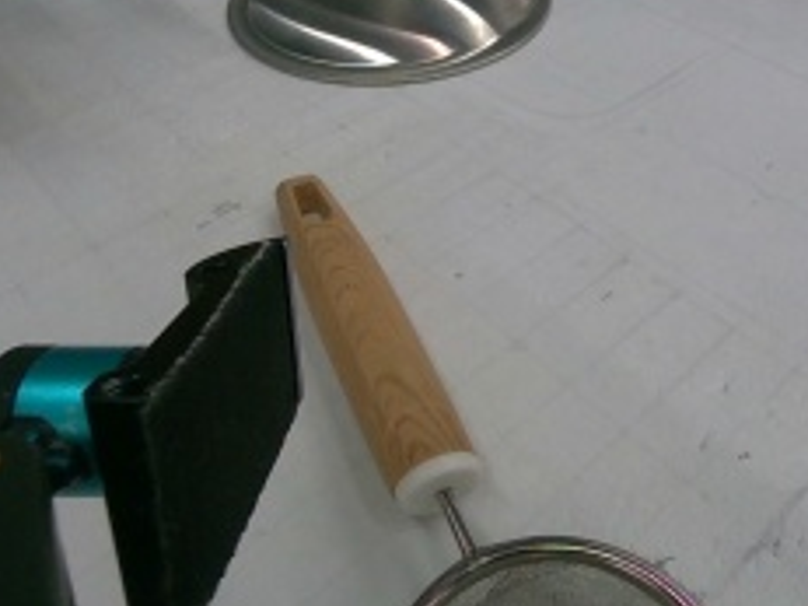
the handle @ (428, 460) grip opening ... 2.0 centimetres.
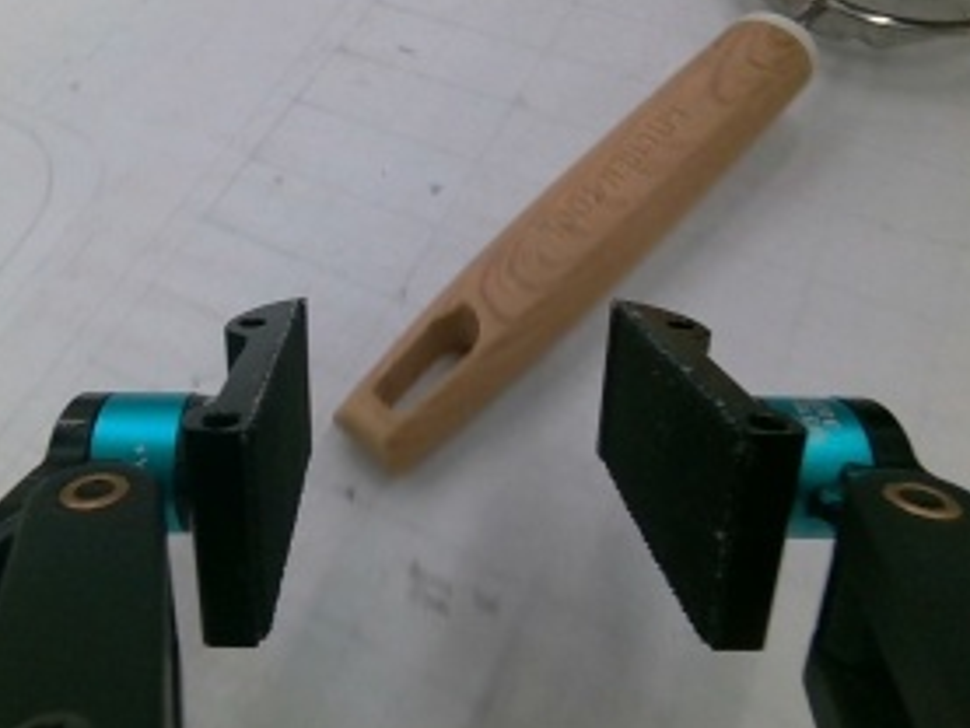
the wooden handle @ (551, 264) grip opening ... 2.1 centimetres.
